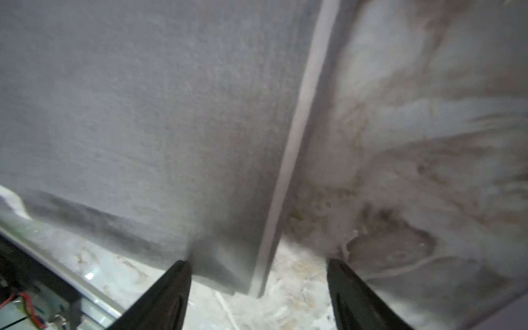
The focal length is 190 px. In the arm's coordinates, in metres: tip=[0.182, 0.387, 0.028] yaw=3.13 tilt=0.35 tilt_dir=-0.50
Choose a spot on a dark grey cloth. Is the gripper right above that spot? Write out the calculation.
Dark grey cloth: pixel (149, 93)
Where the gripper would land: (265, 258)
Error right in the picture ≈ -0.037 m
Error up in the picture ≈ 0.080 m
Picture right, in the arm's axes = (cos(yaw), sin(yaw)) = (cos(3.13), sin(3.13)) = (-1.000, 0.012)
Picture up, in the arm's axes = (-sin(yaw), cos(yaw)) = (-0.012, -1.000)
Move = error right · picture right + error up · picture up = -0.037 · (-1.000, 0.012) + 0.080 · (-0.012, -1.000) = (0.036, -0.080) m
New position = tip + move = (0.182, 0.387) + (0.036, -0.080) = (0.218, 0.307) m
Length of the move = √(0.036² + (-0.080)²) = 0.088 m
Lined up (within 0.02 m)? 0.088 ≥ 0.02, so no
